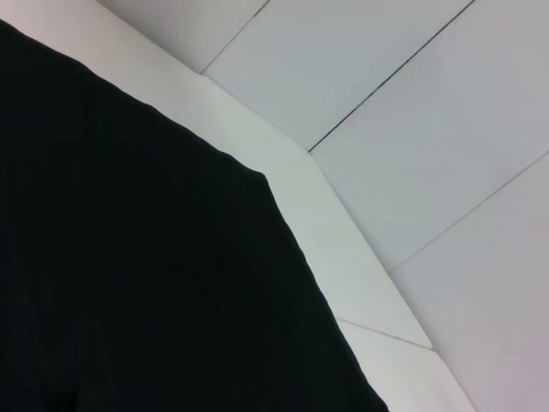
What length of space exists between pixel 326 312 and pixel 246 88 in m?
0.58

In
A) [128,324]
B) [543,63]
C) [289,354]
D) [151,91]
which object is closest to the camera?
[128,324]

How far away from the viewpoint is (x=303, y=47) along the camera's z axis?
107.8cm

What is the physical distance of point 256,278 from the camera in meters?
0.60

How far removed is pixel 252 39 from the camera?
1.02 m

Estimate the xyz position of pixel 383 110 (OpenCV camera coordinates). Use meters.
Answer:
(0.265, -0.230, 1.215)

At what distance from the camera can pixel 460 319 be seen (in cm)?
99.3

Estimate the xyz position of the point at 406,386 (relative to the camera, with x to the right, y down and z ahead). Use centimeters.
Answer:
(19.4, 25.1, 74.6)

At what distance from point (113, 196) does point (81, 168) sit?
0.04 meters

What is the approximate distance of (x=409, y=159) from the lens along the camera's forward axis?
114.9 cm

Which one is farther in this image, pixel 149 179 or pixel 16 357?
pixel 149 179

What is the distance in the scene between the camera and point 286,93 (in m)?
1.15

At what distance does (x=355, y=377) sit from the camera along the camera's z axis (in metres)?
0.61

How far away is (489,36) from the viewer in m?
1.09

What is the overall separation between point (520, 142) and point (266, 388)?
2.581ft

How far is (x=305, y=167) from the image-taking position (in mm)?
1181

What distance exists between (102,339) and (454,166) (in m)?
0.89

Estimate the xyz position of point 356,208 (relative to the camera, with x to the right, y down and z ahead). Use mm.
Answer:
(201, -3, 1199)

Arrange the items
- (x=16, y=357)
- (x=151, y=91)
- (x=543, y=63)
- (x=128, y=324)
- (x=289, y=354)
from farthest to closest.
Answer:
(x=543, y=63) → (x=151, y=91) → (x=289, y=354) → (x=128, y=324) → (x=16, y=357)

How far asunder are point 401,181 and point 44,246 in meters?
0.89

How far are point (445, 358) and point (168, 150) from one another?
0.67 meters

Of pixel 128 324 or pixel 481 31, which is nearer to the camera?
pixel 128 324

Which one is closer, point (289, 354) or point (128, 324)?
point (128, 324)
